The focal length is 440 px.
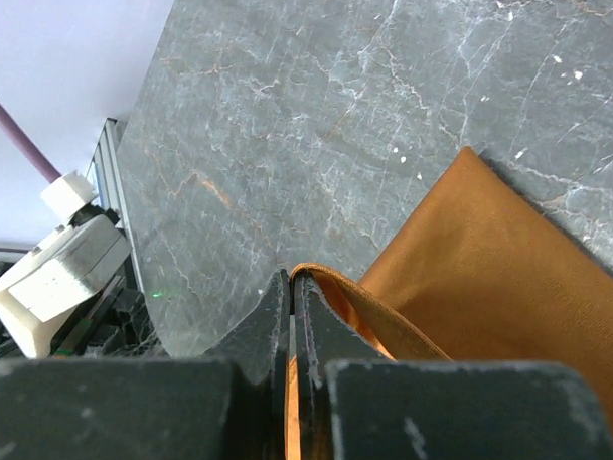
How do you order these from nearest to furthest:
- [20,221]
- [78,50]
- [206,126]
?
[206,126], [78,50], [20,221]

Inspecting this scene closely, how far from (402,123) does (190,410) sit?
0.201 meters

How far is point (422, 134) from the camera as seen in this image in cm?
20.4

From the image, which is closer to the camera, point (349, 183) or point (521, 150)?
point (521, 150)

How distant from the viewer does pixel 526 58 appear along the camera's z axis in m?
0.170

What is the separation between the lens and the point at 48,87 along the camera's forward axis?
0.569m

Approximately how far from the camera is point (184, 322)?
0.368 meters

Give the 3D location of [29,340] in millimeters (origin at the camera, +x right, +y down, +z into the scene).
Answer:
(-126, 51, 195)

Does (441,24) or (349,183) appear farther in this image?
(349,183)

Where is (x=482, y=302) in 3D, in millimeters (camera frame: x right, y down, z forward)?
(66, 27, 164)

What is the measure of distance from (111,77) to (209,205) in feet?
1.161

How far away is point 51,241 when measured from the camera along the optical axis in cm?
19.9

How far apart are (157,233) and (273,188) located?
0.644ft

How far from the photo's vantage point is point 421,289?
182 millimetres

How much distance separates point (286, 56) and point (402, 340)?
8.69 inches

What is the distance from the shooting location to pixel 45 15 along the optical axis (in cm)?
50.8

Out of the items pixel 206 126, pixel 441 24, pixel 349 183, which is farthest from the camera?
pixel 206 126

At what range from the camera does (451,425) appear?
0.102 ft

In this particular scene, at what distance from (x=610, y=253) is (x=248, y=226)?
21.8 centimetres

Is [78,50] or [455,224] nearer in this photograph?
[455,224]

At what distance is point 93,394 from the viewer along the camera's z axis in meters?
0.032

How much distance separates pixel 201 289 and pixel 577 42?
11.37 inches

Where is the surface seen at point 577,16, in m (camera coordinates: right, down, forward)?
(0.098, -0.077, 0.158)
